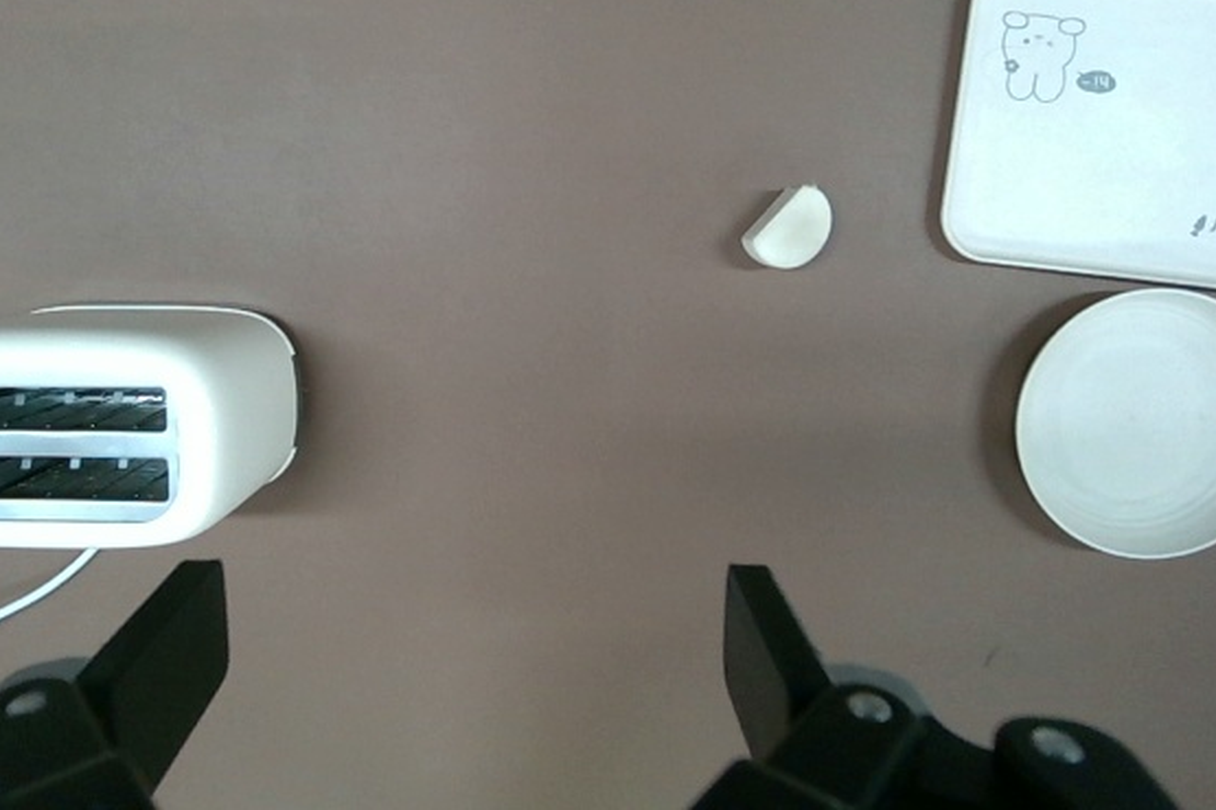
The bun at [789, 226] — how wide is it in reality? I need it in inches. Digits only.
2.5

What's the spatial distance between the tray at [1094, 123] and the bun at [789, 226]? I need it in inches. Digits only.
9.7

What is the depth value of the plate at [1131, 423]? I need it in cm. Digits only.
63.3

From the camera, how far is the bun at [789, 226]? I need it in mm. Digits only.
598

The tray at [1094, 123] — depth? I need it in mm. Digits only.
619

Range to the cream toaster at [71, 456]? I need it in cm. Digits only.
52.6

